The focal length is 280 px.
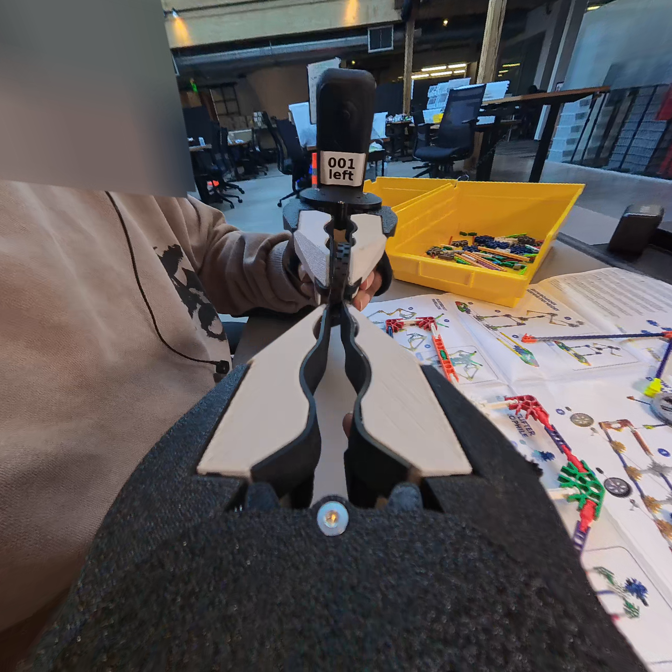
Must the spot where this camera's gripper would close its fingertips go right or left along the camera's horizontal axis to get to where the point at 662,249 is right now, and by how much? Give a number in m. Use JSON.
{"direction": "right", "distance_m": 0.554}

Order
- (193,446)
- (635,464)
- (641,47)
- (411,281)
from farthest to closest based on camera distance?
(641,47)
(411,281)
(635,464)
(193,446)

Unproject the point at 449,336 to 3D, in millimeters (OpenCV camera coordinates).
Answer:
(140, 0, 345)

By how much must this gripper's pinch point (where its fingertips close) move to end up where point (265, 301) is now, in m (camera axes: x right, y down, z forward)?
(-0.100, -0.034, 0.243)

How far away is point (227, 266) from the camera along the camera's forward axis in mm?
384

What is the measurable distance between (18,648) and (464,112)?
430.0 cm

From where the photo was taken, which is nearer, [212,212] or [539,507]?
[539,507]

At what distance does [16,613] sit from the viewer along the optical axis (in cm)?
13.7

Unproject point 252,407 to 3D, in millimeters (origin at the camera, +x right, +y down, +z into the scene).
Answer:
(-23, 20, 79)

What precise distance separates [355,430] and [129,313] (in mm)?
224

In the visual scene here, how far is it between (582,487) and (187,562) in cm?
24.3

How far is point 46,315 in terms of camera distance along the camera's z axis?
6.47 inches

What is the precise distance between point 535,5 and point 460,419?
26.055 ft

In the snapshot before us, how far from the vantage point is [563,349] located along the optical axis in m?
0.307

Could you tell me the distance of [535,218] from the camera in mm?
530

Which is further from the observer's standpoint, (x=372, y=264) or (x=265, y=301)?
(x=265, y=301)

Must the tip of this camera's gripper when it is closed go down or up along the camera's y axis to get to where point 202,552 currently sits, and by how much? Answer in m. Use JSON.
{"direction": "down", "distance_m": 0.050}

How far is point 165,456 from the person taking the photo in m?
0.066

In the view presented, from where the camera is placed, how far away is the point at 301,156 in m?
2.834

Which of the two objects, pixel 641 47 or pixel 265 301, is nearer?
pixel 265 301

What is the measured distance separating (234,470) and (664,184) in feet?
17.426

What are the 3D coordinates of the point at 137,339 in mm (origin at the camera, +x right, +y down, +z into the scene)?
(-154, 3, 219)

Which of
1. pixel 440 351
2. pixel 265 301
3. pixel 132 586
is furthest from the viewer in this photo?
pixel 265 301

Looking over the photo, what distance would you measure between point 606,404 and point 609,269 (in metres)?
0.286

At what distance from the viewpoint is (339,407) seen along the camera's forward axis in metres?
0.277

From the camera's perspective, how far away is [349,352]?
107 mm

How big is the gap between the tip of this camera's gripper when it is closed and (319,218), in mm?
93
